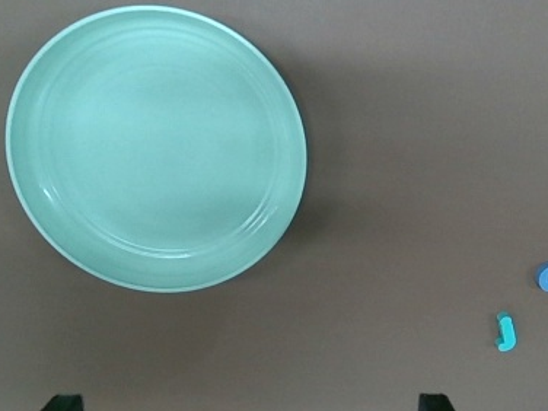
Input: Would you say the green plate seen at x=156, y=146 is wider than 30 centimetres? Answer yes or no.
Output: no
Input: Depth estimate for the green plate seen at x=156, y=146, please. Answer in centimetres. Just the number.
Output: 39.5
